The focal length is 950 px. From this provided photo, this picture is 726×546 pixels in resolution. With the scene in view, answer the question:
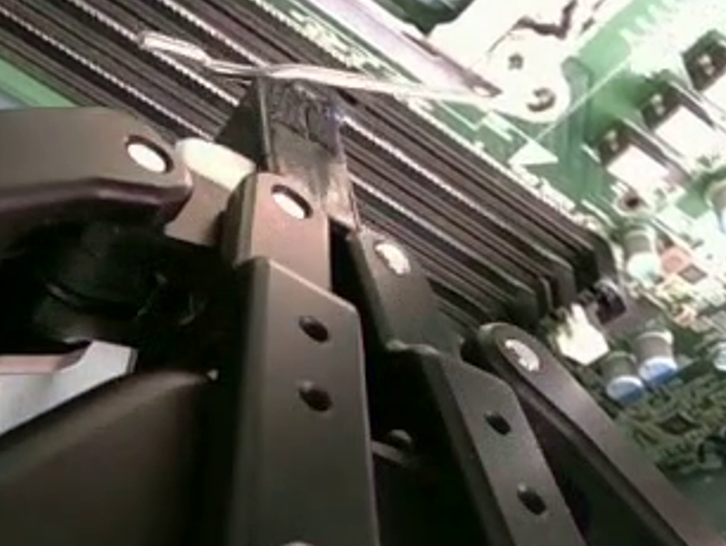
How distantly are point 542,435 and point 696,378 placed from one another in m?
0.131

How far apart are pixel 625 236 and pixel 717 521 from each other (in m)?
0.091

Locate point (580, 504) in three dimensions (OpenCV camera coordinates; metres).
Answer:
(0.026, 0.028, 0.118)

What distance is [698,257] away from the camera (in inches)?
8.42

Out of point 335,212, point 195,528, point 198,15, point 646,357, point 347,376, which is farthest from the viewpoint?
point 646,357

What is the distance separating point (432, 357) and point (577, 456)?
0.023 metres

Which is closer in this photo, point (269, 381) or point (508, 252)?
point (269, 381)

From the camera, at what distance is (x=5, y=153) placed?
0.323ft

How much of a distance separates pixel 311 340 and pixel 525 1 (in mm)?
92

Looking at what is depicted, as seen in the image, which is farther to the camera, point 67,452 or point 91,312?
point 91,312

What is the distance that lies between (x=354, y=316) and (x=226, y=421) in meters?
0.028

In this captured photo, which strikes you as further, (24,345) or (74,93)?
(74,93)

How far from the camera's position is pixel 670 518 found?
0.377 ft

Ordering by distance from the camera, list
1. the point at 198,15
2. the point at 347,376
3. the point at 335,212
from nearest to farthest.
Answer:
the point at 347,376 → the point at 335,212 → the point at 198,15

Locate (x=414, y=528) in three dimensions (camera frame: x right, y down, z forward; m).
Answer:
(0.005, 0.025, 0.093)

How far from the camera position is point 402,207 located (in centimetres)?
20.4

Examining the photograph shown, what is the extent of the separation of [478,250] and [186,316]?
0.104 m

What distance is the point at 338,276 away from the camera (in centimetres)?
13.1

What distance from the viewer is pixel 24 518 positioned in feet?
0.220

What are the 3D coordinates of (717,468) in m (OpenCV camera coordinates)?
(0.091, 0.051, 0.260)

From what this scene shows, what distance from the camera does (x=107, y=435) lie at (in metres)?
0.080

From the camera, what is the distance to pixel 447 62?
0.587 ft

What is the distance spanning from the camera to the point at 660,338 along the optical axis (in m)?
0.228
